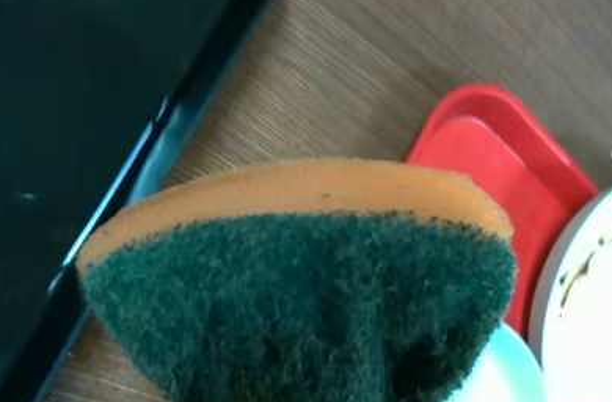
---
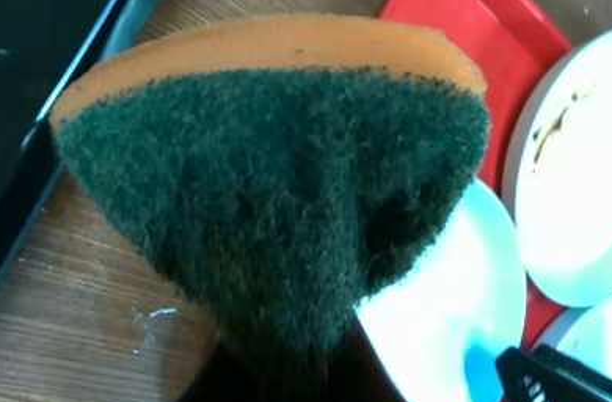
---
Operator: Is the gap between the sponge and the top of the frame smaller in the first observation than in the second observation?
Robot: no
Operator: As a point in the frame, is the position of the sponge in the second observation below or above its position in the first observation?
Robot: above
